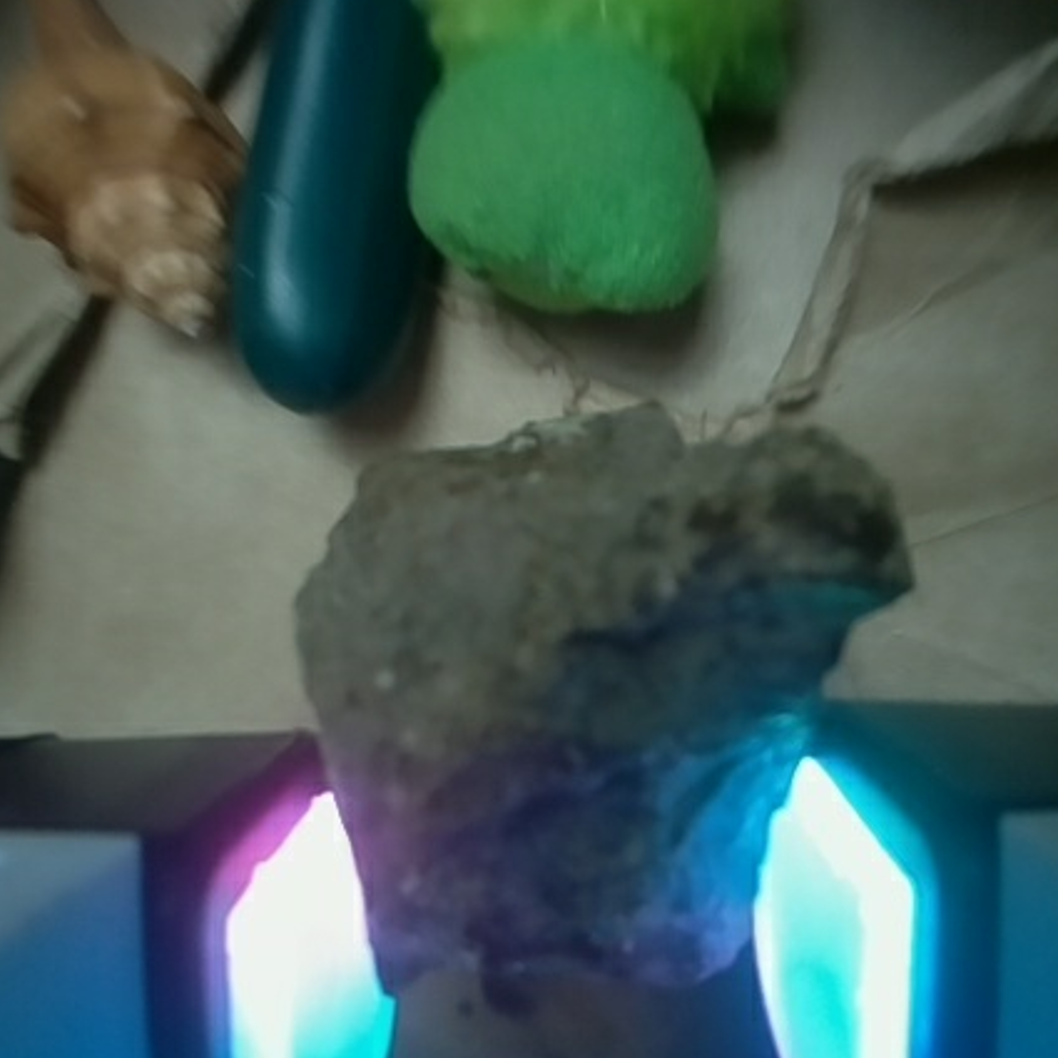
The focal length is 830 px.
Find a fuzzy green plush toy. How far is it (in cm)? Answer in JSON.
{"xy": [573, 108], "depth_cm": 8.5}
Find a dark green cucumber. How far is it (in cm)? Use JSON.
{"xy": [327, 145], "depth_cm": 10.2}
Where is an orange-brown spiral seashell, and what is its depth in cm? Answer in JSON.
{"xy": [115, 145], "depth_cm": 10.1}
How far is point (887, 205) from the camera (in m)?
0.095
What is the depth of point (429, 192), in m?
0.092
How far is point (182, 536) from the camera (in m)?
0.127
